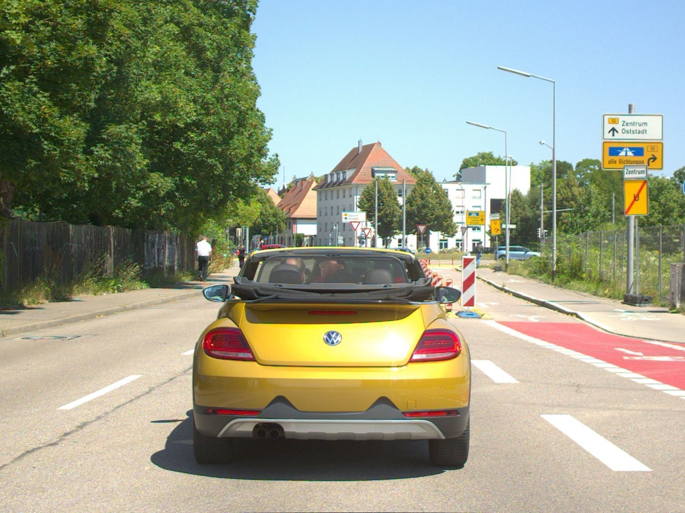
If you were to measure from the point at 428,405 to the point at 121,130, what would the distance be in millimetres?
26649

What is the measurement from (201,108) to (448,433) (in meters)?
33.6

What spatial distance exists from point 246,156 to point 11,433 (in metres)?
34.2

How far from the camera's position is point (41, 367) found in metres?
18.4

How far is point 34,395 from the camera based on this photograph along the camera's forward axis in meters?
14.9

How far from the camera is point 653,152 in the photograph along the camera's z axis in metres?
38.0

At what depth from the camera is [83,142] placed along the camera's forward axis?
27332 mm

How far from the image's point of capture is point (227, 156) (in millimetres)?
47098

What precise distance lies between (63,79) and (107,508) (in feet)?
63.8

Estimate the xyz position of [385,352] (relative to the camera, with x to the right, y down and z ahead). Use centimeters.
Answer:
(26, 56, 864)

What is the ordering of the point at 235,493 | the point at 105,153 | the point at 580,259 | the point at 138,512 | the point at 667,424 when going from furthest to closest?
the point at 580,259
the point at 105,153
the point at 667,424
the point at 235,493
the point at 138,512

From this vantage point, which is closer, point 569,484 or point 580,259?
point 569,484

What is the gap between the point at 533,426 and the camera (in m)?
12.4

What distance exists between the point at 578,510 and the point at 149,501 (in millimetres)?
2539

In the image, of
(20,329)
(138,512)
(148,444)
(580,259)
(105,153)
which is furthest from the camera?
(580,259)

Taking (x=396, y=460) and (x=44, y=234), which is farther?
(x=44, y=234)

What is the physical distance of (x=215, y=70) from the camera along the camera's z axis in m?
49.4

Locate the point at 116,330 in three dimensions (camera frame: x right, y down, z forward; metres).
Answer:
(-4.12, 1.33, 26.76)

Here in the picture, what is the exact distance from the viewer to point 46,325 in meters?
26.6

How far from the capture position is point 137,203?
43612 millimetres

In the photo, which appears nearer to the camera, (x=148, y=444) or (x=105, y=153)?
(x=148, y=444)

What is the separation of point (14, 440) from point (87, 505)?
3071 mm

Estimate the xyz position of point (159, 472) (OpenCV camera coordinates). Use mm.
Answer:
(-1225, 1443, 9859)
